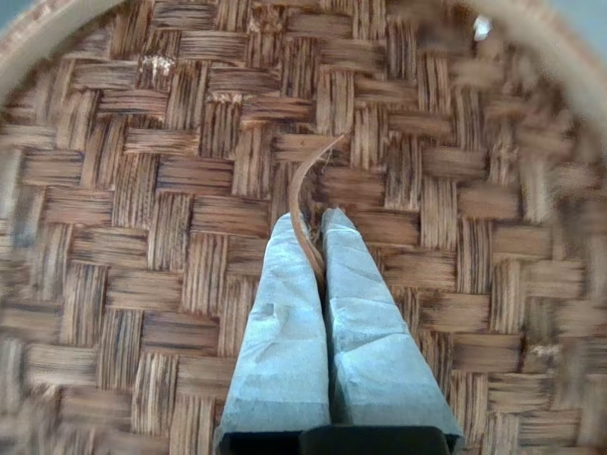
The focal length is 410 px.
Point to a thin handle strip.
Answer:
(296, 191)

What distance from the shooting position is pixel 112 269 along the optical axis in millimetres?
149

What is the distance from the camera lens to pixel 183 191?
155 mm

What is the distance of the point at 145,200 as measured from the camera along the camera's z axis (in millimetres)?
153

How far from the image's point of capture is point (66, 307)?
5.73 inches

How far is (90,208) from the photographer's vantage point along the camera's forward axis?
0.495 feet

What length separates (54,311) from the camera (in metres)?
0.145

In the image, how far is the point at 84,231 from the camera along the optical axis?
0.491 ft

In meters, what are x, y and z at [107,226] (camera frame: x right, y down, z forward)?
(-0.074, 0.000, 0.151)

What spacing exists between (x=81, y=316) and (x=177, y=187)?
6.0 cm

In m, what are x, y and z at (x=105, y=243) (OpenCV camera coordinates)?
(-0.075, 0.006, 0.150)

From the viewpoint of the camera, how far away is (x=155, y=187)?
6.08 inches
